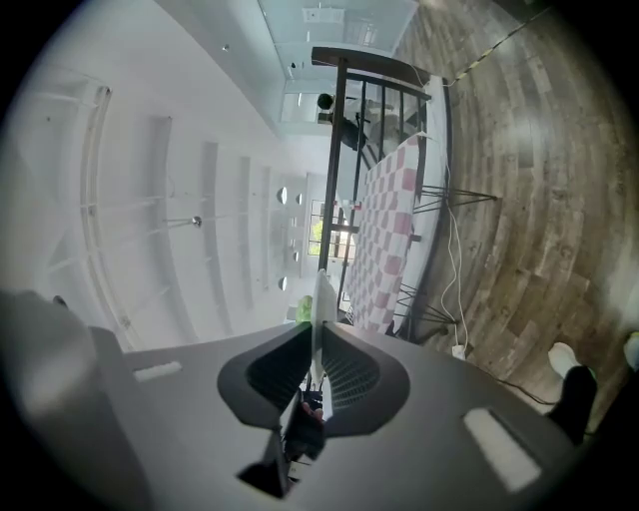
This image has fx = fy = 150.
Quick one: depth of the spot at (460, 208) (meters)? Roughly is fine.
0.95
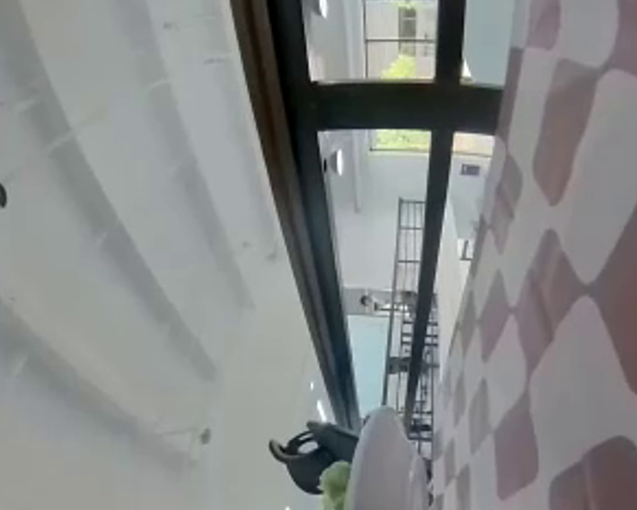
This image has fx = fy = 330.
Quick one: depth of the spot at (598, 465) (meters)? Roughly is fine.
0.09
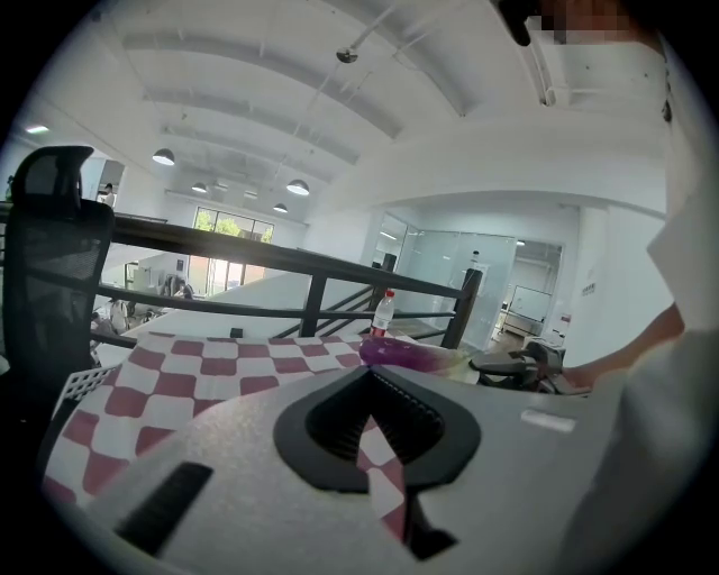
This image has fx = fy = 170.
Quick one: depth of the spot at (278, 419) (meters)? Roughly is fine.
0.05
